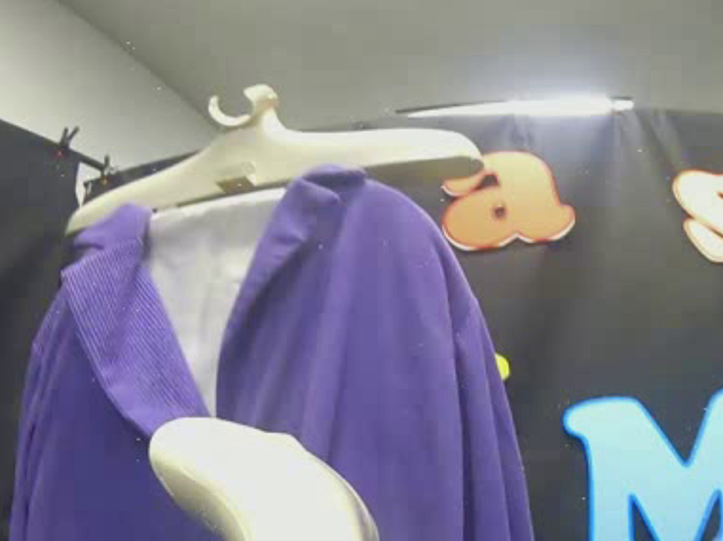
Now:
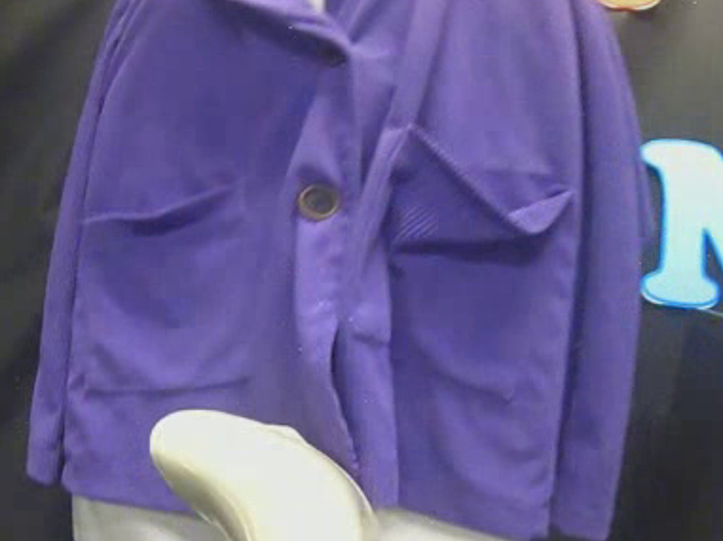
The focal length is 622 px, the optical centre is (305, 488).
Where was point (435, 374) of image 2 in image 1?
out of view
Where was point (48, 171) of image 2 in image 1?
[2, 471]
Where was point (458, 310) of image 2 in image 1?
out of view
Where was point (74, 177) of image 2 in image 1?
out of view
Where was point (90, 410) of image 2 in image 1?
out of view
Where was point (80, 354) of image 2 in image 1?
out of view
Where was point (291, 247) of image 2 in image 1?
out of view
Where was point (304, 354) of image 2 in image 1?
out of view
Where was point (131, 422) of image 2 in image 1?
out of view
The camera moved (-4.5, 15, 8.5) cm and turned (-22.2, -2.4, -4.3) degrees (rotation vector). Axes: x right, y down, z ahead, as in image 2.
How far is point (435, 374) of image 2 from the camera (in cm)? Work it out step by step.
In image 1: out of view, so can't triangulate
Depth ≈ 32.1 cm
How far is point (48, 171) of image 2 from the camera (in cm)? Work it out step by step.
In image 1: (2, 471)
Lens distortion: too large to triangulate
Depth ≈ 83.9 cm
